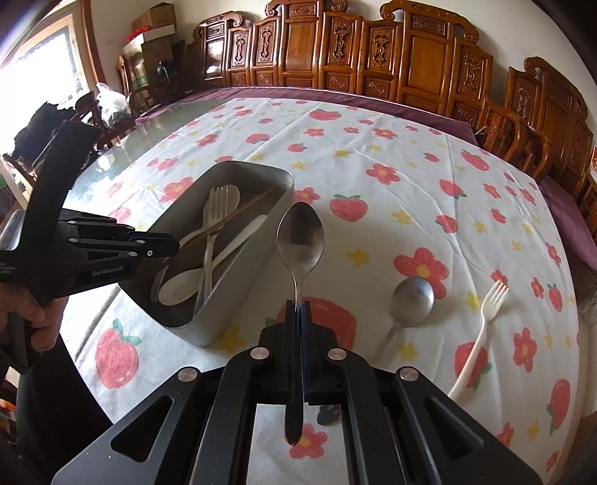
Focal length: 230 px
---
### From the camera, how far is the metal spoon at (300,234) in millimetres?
Approx. 141 millimetres

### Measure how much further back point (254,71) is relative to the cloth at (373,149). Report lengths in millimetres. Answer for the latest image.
Approx. 755 millimetres

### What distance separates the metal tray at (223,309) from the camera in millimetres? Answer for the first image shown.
Approx. 189 millimetres

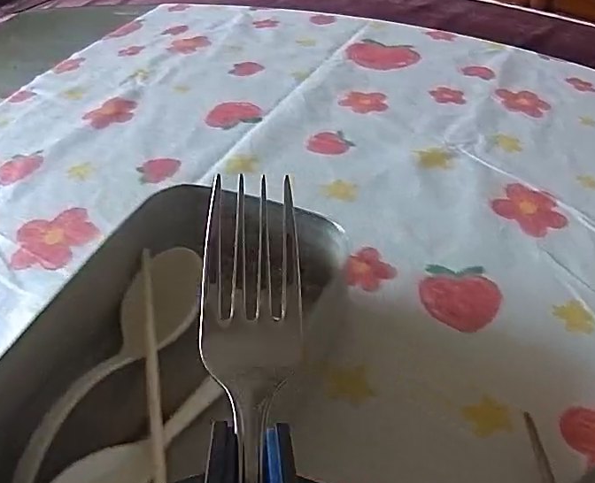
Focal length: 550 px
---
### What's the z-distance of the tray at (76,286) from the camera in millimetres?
Approx. 262 millimetres

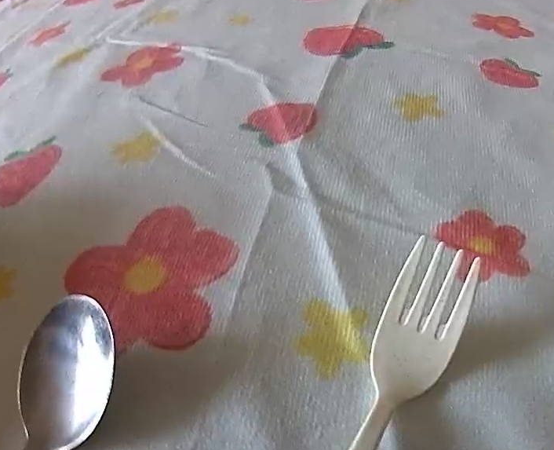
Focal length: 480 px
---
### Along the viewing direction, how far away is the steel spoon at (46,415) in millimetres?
Approx. 137 millimetres

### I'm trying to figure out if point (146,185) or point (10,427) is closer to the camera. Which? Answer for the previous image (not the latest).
Point (10,427)

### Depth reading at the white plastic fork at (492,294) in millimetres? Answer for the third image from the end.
Approx. 194 millimetres

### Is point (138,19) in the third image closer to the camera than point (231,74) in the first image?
Yes

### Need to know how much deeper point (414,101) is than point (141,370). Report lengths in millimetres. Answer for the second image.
Approx. 216 millimetres

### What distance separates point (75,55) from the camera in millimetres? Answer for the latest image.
Approx. 343 millimetres

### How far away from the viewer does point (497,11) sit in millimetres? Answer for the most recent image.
Approx. 322 millimetres

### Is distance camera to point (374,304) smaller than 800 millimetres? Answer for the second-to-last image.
Yes

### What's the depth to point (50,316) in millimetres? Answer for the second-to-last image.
Approx. 247 millimetres

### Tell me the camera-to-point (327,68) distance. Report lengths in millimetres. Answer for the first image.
Approx. 962 millimetres

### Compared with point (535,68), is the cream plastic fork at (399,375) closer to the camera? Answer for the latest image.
Yes

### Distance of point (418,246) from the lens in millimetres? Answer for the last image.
Approx. 160 millimetres

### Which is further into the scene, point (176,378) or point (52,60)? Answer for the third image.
Point (52,60)

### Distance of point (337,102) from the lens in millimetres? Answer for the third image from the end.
Approx. 869 millimetres

